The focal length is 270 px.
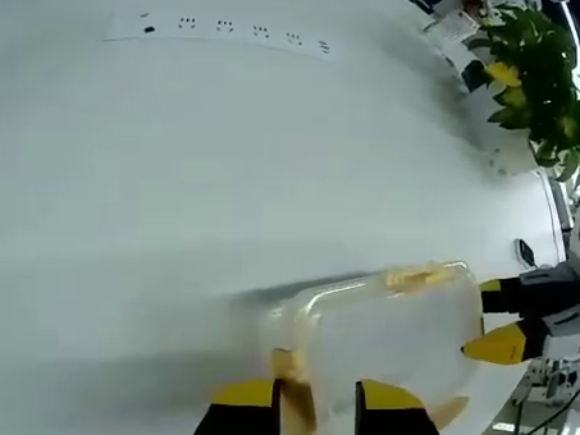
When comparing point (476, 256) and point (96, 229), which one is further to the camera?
point (476, 256)

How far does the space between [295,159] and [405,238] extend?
0.137 meters

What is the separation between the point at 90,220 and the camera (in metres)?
0.143

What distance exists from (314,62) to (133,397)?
353 millimetres

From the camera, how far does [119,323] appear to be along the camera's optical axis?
13.4 cm

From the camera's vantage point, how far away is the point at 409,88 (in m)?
0.364

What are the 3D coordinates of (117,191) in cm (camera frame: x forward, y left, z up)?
(15.7, 11.7, 2.2)

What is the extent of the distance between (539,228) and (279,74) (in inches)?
35.84

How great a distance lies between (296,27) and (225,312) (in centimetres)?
33.6

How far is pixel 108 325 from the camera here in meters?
0.130

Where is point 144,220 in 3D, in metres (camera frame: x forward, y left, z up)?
(0.160, 0.096, 0.001)

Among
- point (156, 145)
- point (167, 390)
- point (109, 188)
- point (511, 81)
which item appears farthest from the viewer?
point (511, 81)

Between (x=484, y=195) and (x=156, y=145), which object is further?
(x=484, y=195)

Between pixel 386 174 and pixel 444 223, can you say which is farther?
pixel 444 223

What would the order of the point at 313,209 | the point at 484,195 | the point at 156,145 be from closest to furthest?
1. the point at 156,145
2. the point at 313,209
3. the point at 484,195

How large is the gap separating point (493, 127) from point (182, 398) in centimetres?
60.6

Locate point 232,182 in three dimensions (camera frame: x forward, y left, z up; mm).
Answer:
(195, 42, 26)

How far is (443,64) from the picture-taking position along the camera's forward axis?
0.514 meters

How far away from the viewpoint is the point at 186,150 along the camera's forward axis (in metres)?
0.186

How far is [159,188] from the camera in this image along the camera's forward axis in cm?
17.1

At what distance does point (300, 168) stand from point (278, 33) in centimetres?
18.7

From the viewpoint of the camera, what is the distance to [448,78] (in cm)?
49.2

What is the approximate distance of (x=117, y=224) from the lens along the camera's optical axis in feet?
0.497
